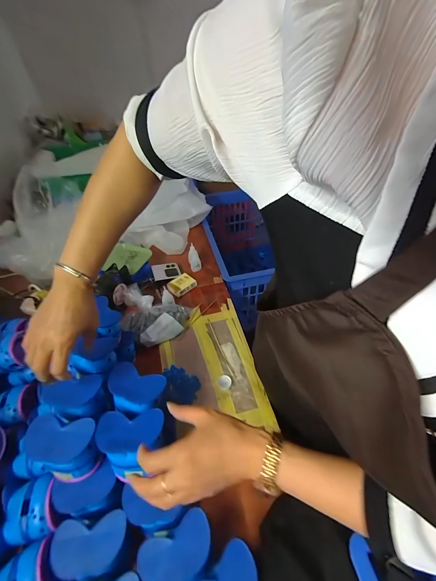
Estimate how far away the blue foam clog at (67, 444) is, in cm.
38.1
